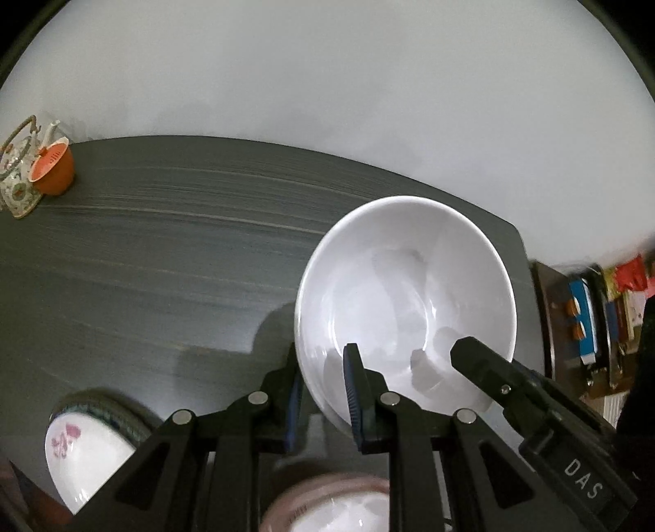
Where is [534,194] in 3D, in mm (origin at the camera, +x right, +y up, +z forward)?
(420, 174, 356)

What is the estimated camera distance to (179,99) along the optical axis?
0.235 metres

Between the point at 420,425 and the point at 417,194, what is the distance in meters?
0.372

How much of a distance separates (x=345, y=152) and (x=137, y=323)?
0.353m

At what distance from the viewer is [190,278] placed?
232 millimetres

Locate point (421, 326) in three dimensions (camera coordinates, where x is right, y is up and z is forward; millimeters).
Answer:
(61, -29, 153)

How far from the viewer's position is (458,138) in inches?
11.53

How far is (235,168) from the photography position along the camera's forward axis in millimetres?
291

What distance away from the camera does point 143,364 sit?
18.9 cm

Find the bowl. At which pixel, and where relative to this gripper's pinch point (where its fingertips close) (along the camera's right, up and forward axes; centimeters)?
(405, 295), offset (4.9, 2.6, 1.9)

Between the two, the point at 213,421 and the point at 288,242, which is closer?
the point at 213,421

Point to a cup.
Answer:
(53,172)

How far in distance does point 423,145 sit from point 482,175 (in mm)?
131

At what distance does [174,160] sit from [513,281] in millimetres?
591

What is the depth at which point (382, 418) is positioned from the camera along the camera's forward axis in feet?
0.235

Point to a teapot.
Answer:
(16,184)

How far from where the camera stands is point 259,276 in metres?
0.253

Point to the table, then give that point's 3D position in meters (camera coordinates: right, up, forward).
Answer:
(164, 266), at (-0.170, 0.015, 0.227)

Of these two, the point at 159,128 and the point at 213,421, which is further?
the point at 159,128

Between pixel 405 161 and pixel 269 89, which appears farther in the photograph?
pixel 405 161

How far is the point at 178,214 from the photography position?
0.819 ft
